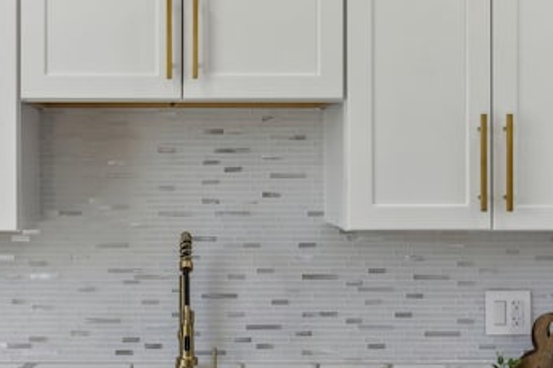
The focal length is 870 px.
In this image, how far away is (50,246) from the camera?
2.20 meters

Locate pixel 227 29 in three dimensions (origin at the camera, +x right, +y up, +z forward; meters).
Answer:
(-0.11, 0.34, 1.92)

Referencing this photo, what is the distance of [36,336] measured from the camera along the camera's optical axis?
7.21ft

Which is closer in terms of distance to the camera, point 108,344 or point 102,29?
point 102,29

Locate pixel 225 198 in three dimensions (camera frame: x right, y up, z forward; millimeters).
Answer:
(-131, -37, 2252)

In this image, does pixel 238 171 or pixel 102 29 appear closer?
pixel 102 29

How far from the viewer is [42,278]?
2200mm

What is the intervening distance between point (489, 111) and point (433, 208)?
248 mm

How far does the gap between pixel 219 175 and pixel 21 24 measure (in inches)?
25.6

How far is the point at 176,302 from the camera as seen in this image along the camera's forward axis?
2.24 metres

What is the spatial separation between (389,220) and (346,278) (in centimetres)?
36

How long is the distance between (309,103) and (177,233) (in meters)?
0.48

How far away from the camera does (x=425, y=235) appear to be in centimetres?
230

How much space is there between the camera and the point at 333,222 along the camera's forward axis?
219 centimetres

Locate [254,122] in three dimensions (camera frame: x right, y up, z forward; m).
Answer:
(-0.06, 0.16, 2.26)

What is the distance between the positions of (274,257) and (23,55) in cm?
83

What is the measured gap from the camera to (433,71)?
1.98 m

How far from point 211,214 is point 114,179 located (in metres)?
0.26

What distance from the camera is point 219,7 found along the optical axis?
1.92m

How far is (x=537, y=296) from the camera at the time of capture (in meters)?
2.35
